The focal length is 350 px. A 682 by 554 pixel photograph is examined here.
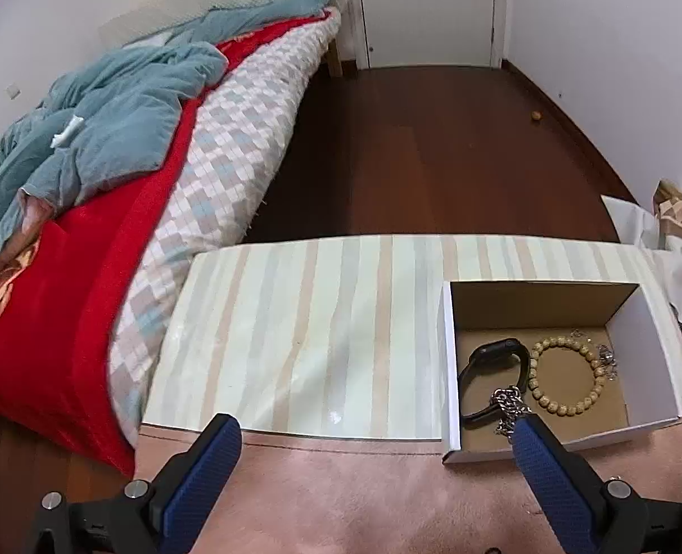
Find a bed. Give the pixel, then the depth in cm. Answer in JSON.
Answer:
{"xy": [238, 149], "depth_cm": 52.8}

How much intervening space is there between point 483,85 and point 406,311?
1873 mm

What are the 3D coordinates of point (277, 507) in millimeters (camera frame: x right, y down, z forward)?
(-53, 173, 218)

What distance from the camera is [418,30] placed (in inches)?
66.09

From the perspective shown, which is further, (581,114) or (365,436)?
(581,114)

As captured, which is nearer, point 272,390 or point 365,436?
point 365,436

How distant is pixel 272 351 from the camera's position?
305 millimetres

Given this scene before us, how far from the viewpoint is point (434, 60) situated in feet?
6.05

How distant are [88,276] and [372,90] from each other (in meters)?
1.72

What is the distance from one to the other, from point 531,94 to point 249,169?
5.845ft

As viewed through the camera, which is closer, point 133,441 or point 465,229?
point 133,441

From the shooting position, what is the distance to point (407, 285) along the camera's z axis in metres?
0.32

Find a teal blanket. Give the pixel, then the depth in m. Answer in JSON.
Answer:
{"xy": [108, 122], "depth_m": 0.487}

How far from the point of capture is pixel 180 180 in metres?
0.47

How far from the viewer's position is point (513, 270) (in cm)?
31.6

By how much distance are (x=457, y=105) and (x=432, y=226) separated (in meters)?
0.89

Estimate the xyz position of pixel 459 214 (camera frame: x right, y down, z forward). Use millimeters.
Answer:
(348, -192, 981)

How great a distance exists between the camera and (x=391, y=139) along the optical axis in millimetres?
1294

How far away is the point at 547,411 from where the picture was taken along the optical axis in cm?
22.5
